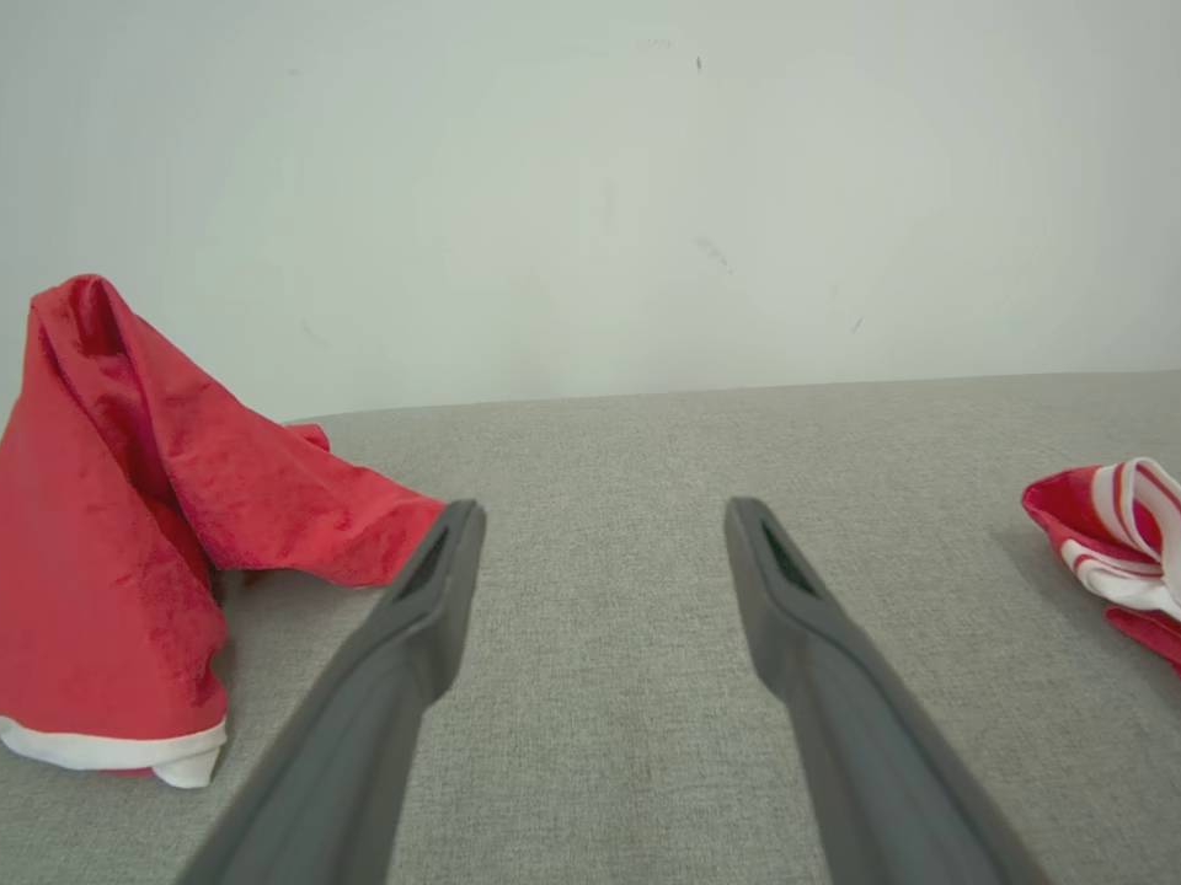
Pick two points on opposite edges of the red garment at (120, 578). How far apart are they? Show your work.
True span ≈ 15.1 cm
Opposite edges: (9, 745), (238, 402)
Apparent span = √((238 - 9)² + (745 - 402)²) = 412 px
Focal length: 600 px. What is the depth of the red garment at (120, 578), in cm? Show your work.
Depth = focal length · true span / apparent span = 600 · 15.1 / 412 = 22.0 cm
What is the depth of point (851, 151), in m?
0.567
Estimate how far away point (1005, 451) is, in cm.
35.5
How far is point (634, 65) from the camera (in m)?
0.532
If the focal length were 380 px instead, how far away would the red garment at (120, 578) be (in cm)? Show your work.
Depth = focal length · true span / apparent span = 380 · 15.1 / 412 = 13.9 cm
